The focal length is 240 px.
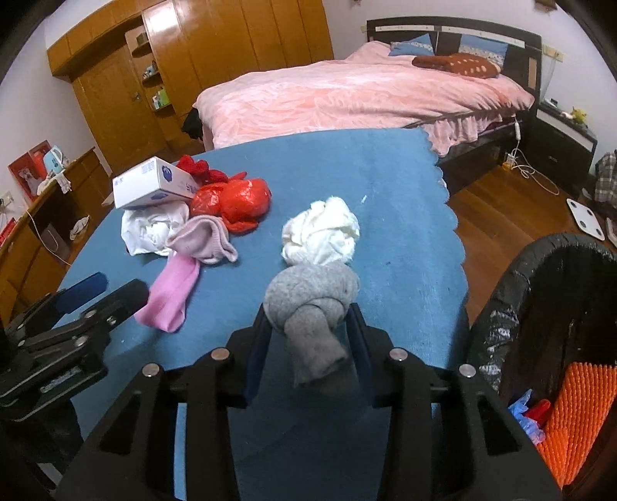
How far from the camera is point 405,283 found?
149mm

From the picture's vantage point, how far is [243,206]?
19.8cm

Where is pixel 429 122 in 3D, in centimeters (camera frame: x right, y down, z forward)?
(39.3, -42.7, 61.4)

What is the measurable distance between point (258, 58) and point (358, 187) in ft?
10.282

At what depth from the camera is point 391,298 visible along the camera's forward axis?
14.5cm

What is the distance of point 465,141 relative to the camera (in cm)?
73.4

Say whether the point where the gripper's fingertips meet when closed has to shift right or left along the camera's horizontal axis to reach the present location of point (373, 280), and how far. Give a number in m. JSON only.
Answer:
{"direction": "right", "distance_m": 0.042}

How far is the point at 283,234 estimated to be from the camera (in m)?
0.170

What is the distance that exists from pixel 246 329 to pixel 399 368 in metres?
0.062

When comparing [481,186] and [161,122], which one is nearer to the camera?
[481,186]

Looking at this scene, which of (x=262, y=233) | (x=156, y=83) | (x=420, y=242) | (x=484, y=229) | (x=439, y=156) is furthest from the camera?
(x=156, y=83)

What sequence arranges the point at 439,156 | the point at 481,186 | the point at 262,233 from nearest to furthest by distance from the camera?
the point at 262,233 → the point at 439,156 → the point at 481,186

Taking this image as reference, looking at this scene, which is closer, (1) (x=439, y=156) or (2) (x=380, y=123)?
(2) (x=380, y=123)

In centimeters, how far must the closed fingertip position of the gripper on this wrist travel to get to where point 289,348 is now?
3.9

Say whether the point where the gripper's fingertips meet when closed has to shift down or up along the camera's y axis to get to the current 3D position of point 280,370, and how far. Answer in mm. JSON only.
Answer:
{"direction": "down", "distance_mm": 33}

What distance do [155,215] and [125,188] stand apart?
43mm

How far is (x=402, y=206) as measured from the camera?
0.201 m

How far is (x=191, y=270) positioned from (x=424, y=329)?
180mm

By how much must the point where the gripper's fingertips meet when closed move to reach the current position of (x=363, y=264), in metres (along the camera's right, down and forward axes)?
(0.037, -0.028, 0.037)

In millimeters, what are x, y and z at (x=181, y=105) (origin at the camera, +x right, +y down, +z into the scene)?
(-1541, -1770, 2115)

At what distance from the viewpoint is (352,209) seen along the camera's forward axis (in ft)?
0.685

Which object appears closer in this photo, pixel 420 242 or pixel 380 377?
pixel 380 377

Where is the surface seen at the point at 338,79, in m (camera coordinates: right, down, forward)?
(0.093, -0.570, 0.619)

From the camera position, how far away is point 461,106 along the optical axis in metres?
0.623

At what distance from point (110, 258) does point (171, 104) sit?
2.876 meters

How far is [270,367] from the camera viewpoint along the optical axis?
129mm

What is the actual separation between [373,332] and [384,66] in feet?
4.856
